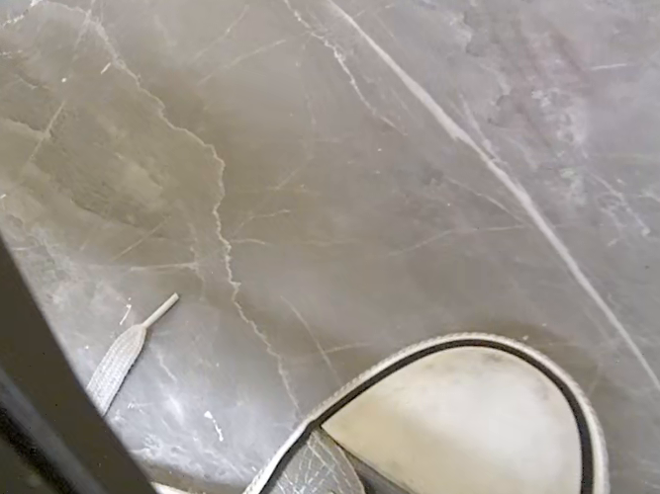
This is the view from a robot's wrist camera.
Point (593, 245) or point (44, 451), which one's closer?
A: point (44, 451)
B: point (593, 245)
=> A
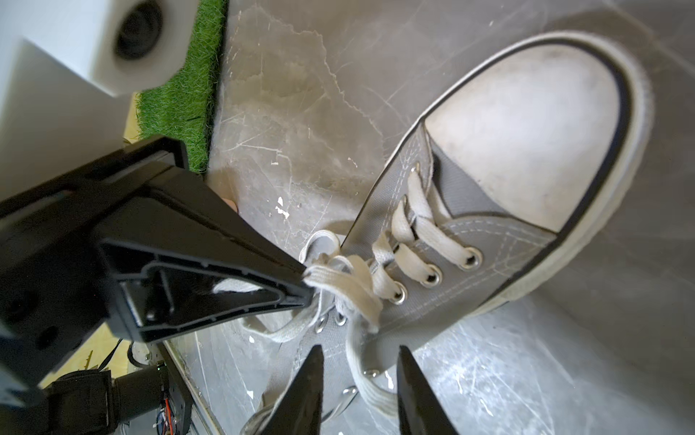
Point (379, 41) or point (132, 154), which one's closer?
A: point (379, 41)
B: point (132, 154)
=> B
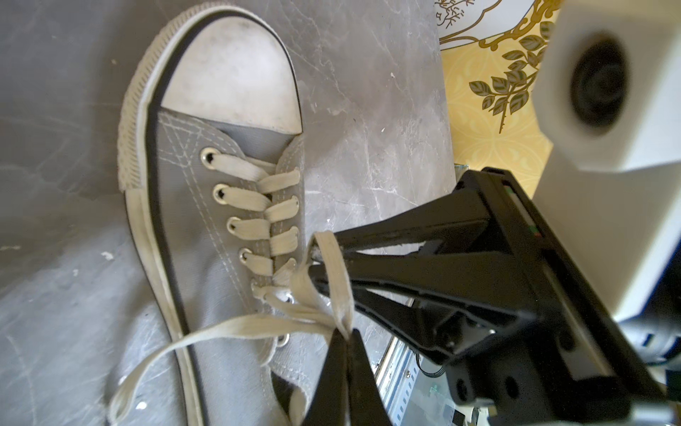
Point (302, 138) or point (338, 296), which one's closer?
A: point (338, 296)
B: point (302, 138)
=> A
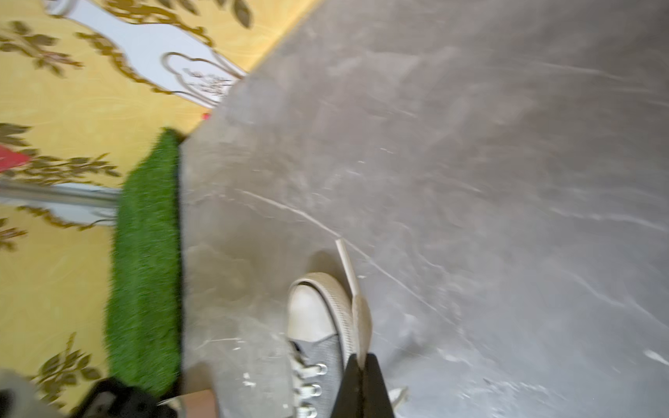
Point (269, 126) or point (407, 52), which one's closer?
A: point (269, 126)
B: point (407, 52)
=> B
